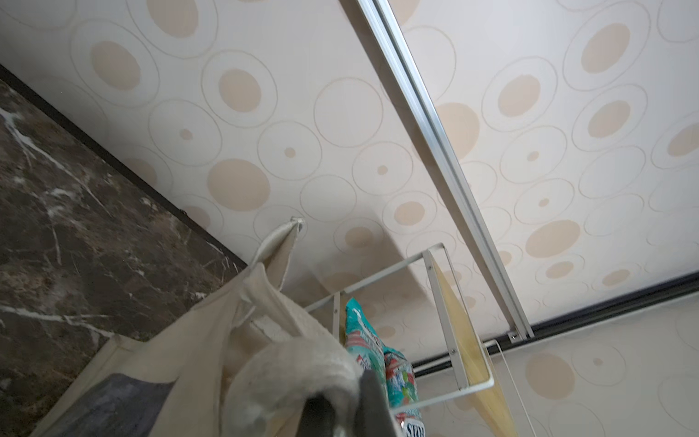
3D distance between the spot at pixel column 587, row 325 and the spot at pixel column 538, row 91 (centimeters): 65
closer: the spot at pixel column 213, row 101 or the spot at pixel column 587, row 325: spot at pixel column 213, row 101
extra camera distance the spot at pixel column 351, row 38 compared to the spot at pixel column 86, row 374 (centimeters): 8
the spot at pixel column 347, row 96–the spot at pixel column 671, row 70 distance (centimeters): 46
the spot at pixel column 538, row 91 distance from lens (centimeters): 45
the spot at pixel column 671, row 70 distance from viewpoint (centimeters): 45
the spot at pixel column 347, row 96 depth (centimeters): 45
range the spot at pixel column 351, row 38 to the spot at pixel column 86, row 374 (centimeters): 47
